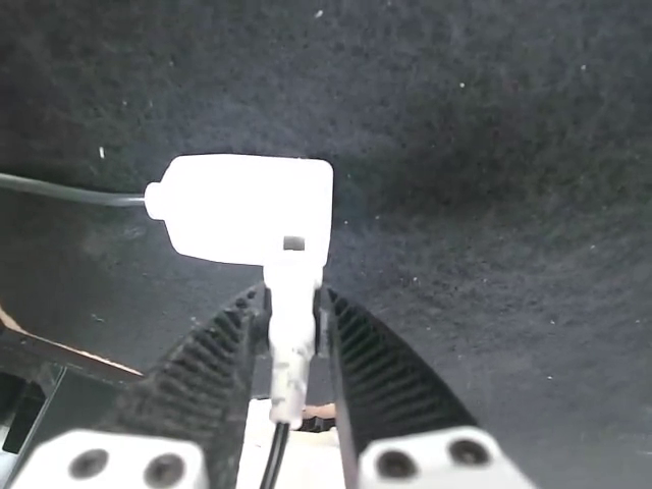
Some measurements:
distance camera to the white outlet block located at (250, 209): 125 mm.
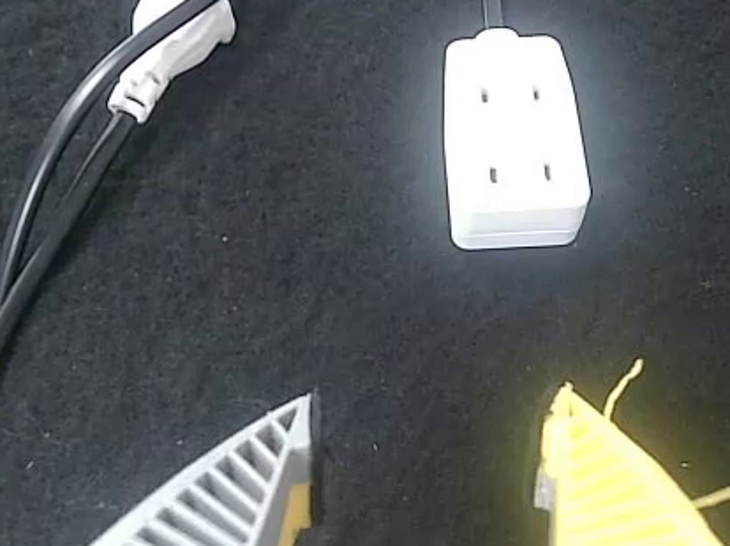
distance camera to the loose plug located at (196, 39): 204 mm.
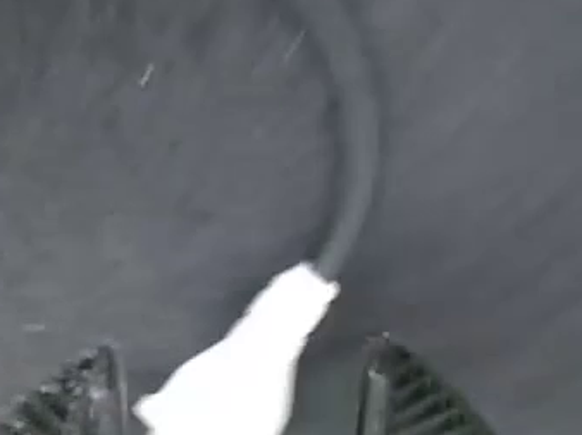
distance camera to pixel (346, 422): 155 mm.
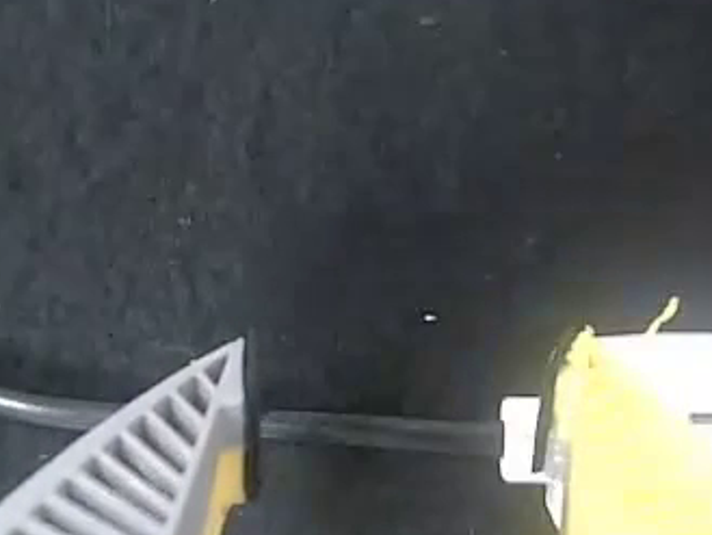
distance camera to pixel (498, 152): 149 mm.
